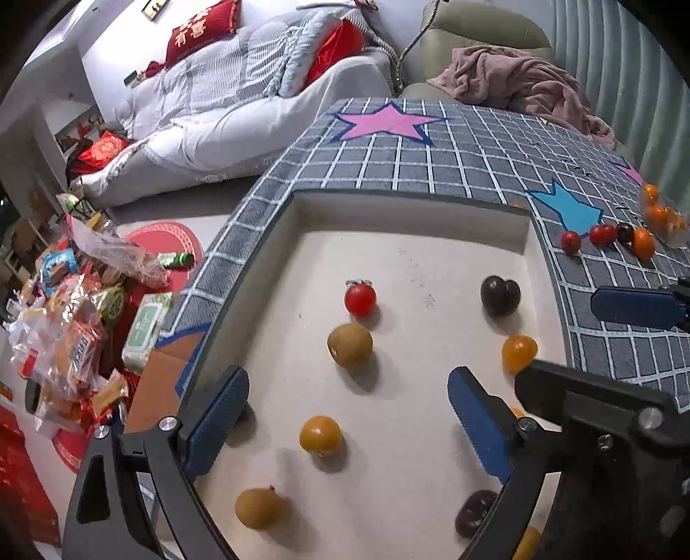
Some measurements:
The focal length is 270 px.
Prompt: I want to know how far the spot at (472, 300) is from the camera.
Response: 6.7 inches

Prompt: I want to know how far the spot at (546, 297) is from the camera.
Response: 5.6 inches

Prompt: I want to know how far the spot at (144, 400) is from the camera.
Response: 5.9 inches

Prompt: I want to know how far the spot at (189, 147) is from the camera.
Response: 38.3 inches

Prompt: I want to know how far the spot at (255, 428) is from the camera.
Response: 5.4 inches

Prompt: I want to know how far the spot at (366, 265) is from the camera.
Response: 7.8 inches

